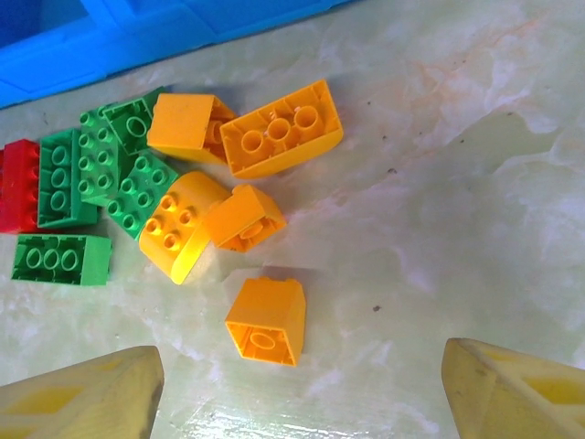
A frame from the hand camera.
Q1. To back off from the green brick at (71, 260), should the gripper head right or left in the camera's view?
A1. right

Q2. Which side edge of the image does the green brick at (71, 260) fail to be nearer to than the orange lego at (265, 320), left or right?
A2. right

